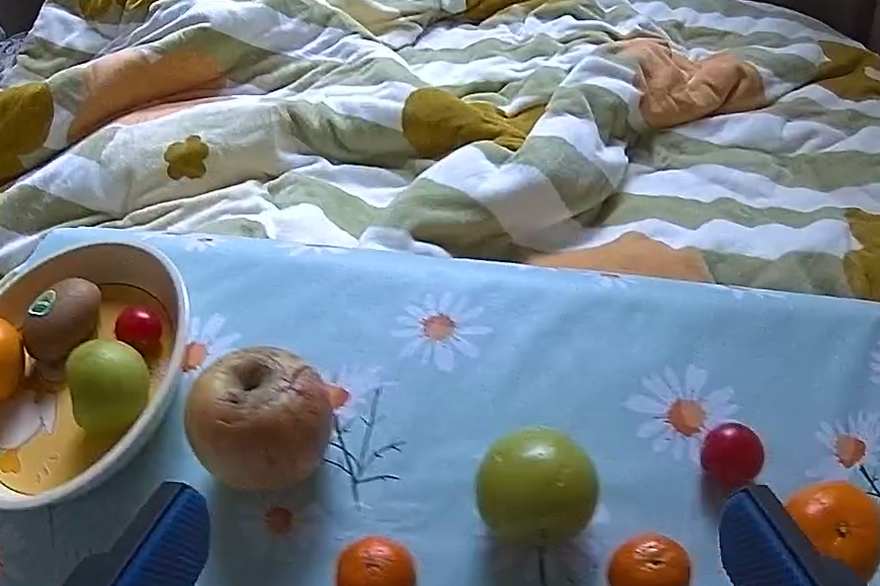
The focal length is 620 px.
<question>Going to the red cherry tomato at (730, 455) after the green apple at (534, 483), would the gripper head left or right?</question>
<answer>right</answer>
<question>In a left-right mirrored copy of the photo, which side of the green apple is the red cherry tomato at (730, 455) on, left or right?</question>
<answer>left</answer>
